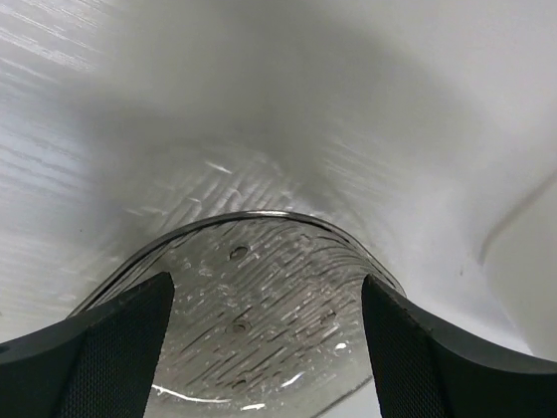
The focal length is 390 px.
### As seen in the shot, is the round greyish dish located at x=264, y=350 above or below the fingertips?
Below.

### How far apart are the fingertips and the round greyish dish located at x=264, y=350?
5.6 centimeters.

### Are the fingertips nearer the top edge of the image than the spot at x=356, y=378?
Yes.

